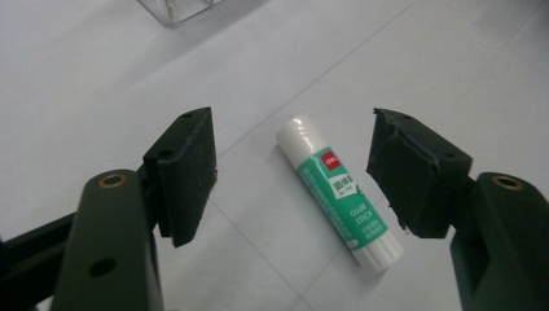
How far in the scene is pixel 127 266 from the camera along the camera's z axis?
0.052 meters

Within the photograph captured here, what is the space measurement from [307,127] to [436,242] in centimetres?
11.1

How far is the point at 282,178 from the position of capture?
0.180 meters

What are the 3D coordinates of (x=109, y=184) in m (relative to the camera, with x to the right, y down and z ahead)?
(-0.044, 0.008, 0.075)

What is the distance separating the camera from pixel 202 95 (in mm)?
196

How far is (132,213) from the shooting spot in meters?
0.065

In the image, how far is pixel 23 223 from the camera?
147mm

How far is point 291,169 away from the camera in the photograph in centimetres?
18.3

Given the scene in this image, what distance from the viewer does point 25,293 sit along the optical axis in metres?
0.061

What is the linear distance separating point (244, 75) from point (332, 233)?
0.415 feet

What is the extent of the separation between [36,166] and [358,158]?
7.74 inches

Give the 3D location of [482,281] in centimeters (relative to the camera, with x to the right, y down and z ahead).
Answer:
(4.6, 2.8, 6.2)

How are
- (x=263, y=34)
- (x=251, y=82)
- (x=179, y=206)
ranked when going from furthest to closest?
(x=263, y=34) → (x=251, y=82) → (x=179, y=206)

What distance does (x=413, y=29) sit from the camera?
10.21 inches

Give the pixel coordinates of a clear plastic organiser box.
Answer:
(178,7)

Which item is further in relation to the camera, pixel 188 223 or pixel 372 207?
pixel 372 207

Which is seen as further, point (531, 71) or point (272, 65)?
point (531, 71)

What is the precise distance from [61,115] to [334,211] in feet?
0.579
